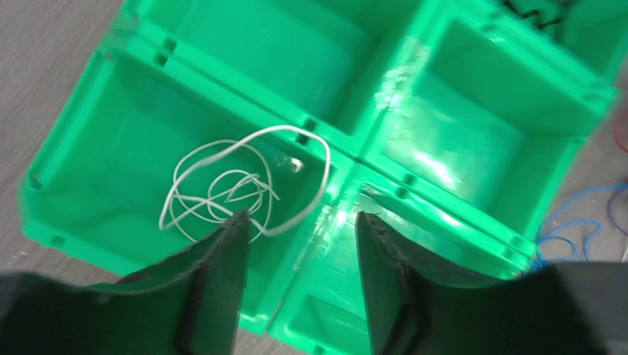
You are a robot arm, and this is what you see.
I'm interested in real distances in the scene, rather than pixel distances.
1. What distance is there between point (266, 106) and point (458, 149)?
approx. 189 mm
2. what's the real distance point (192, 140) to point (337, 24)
approx. 151 mm
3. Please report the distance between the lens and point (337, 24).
approx. 265 mm
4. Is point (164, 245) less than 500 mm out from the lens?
yes
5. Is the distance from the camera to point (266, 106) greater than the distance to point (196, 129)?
no
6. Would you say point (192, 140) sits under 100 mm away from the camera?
no
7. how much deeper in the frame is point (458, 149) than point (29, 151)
approx. 53 mm
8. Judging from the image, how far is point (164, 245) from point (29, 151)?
approx. 128 mm
